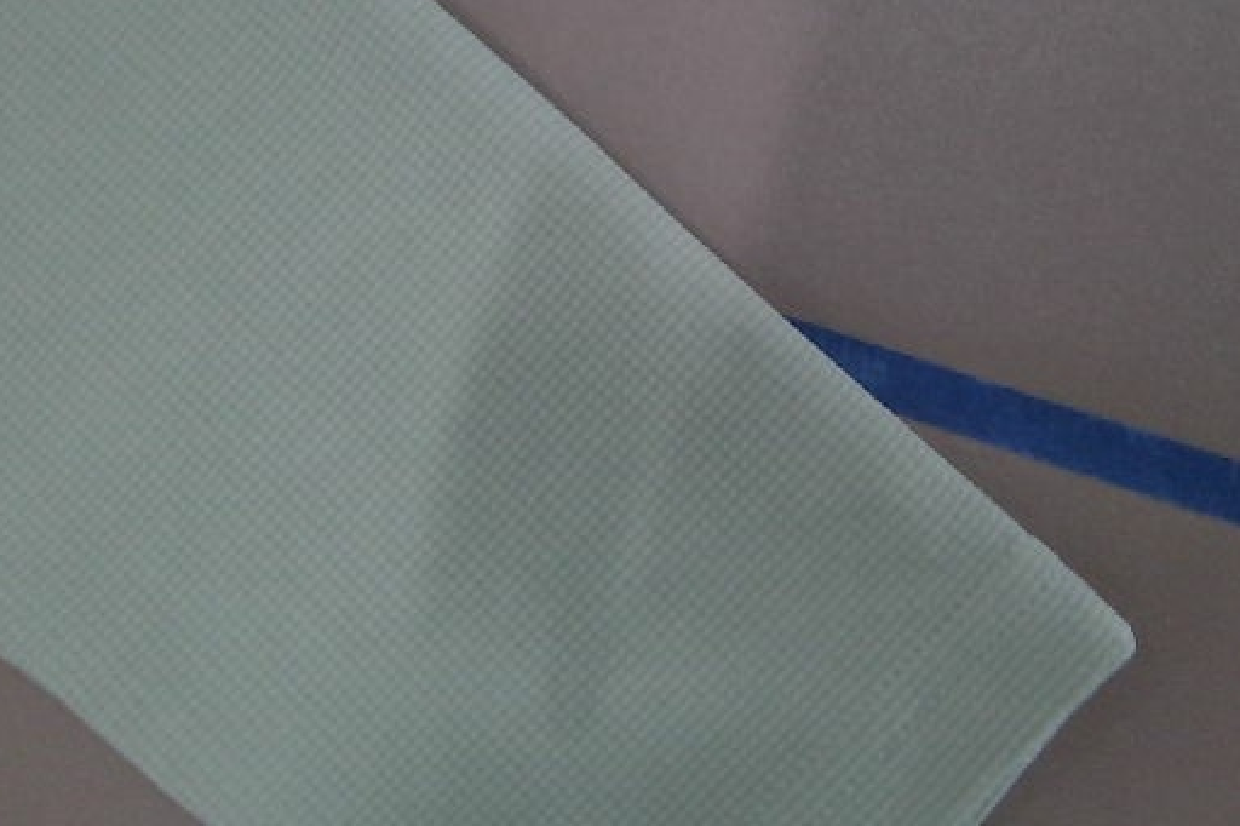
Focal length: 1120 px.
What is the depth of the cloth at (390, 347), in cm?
19.5
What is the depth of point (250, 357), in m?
0.195
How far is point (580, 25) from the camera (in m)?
0.194
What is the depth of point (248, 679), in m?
0.192
